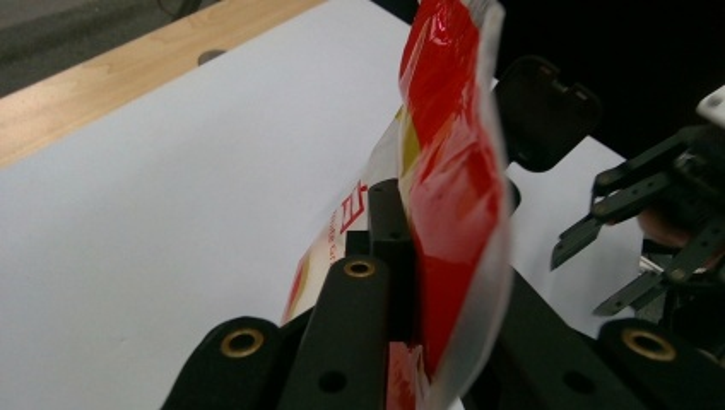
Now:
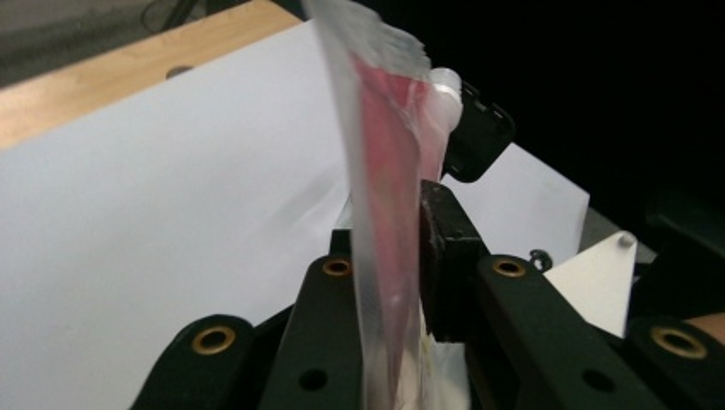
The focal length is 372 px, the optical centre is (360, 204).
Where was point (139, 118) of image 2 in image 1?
[174, 109]
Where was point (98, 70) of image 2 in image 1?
[128, 58]
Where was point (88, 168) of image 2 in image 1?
[127, 165]
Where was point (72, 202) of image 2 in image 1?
[114, 203]
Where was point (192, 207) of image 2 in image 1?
[237, 205]
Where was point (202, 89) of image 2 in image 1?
[237, 75]
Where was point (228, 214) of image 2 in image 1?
[274, 211]
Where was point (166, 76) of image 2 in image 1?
[198, 61]
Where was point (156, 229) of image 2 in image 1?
[202, 230]
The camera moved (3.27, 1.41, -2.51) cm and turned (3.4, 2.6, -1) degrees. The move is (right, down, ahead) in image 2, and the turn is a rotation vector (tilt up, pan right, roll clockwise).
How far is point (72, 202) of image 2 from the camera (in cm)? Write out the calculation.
In image 1: (114, 203)
Lens distortion: small
Without the rotation = (114, 203) rotated by (-3.4, -2.6, 1) degrees = (88, 221)
Disparity in y = 221 - 202 = 19 px
Pixels from centre = 221 - 204 = 17 px
Depth = (focal length * move down - pixels from centre * move ahead) / disparity = (372 * 1.41 - 17 * (-2.51)) / 19 = (524.52 - (-42.67)) / 19 = 567.19 / 19 = 29.9 cm
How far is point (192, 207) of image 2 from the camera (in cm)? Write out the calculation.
In image 1: (237, 205)
Lens distortion: small
Without the rotation = (237, 205) rotated by (-3.4, -2.6, 1) degrees = (218, 225)
Disparity in x = 218 - 192 = 26 px
Pixels from centre = 218 - 360 = -142 px
Depth = (focal length * move right - pixels from centre * move ahead) / disparity = (372 * 3.27 - (-142) * (-2.51)) / 26 = (1216.44 - 356.42) / 26 = 860.02 / 26 = 33.1 cm
